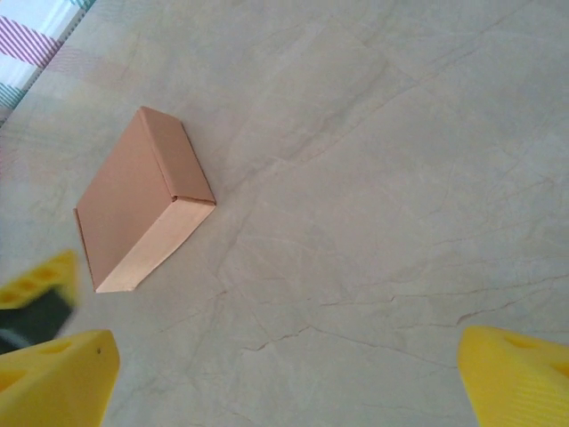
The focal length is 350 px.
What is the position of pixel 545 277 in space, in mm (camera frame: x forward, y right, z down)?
(157, 118, 29)

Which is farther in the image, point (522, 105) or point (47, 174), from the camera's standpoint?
point (47, 174)

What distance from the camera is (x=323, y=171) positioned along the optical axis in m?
0.233

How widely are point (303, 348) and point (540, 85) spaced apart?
19.7 centimetres

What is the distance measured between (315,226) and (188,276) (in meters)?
0.140

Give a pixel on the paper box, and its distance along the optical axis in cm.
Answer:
[143, 205], 28.6 cm

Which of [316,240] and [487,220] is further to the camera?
[316,240]

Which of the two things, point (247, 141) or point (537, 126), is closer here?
point (537, 126)

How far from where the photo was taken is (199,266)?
0.302m

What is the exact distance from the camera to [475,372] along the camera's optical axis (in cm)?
8.7

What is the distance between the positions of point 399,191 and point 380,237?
29 millimetres

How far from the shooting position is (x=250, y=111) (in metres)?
0.279

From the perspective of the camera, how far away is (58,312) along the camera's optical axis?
0.223 m

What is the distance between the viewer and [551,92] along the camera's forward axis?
16.1 cm

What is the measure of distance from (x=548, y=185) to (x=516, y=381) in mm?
123

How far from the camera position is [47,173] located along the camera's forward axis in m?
0.541

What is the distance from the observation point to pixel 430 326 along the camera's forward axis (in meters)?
0.185

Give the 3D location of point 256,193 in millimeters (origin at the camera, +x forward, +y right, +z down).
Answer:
(268, -22, -15)
